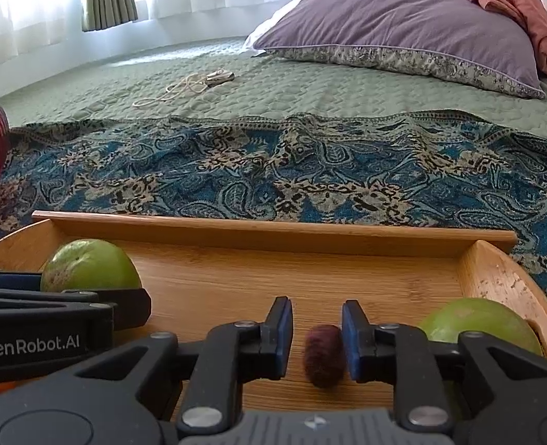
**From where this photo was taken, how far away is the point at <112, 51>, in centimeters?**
I'd estimate 163.1 centimeters.

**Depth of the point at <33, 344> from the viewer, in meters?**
It's about 0.107 meters away.

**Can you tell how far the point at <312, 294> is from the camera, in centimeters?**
It's roughly 21.7 centimeters from the lens.

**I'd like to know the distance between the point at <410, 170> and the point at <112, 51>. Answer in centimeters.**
~175.8 centimeters

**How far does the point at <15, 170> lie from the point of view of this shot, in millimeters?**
The camera is 475 millimeters from the point at <15, 170>.

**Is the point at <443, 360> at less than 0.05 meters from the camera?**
no

